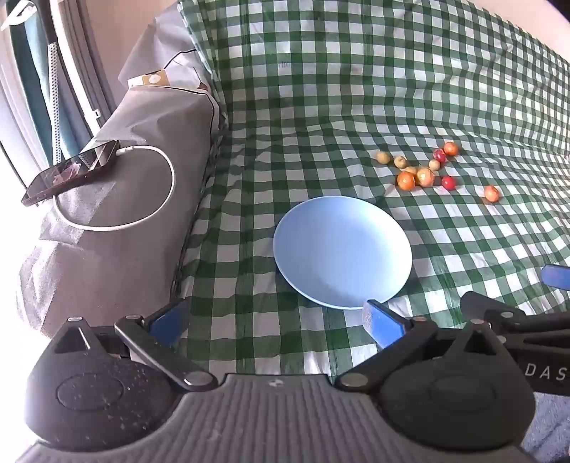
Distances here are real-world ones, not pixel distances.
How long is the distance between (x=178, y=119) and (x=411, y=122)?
55.9 centimetres

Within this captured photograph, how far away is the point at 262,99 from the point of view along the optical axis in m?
0.574

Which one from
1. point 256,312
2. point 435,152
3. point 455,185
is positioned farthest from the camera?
point 435,152

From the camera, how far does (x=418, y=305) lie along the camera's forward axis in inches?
11.99

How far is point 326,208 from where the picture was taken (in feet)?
1.312

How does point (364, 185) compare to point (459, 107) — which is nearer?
point (364, 185)

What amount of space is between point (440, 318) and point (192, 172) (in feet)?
1.377

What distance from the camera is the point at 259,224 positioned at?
1.328 ft

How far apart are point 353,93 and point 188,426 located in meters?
0.685

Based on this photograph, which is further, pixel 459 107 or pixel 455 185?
pixel 459 107

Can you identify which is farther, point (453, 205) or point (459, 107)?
point (459, 107)

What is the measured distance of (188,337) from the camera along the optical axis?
28.3 cm

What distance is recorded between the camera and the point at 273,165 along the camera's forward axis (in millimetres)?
497

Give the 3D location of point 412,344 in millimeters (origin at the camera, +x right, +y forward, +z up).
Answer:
(44, 74, -35)

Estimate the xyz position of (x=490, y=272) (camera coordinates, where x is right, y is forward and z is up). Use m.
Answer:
(0.339, 0.321, -0.055)

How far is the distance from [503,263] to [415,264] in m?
0.186

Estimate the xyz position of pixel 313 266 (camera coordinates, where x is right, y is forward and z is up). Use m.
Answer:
(0.047, 0.350, -0.037)

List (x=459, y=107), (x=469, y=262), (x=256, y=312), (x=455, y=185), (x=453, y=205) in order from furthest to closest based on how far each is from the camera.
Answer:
1. (x=459, y=107)
2. (x=455, y=185)
3. (x=453, y=205)
4. (x=469, y=262)
5. (x=256, y=312)

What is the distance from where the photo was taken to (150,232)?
0.264 meters

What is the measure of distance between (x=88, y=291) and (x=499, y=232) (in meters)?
0.619

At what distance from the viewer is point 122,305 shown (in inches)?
8.30

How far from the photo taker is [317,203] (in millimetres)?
401

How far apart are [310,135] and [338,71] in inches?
7.37
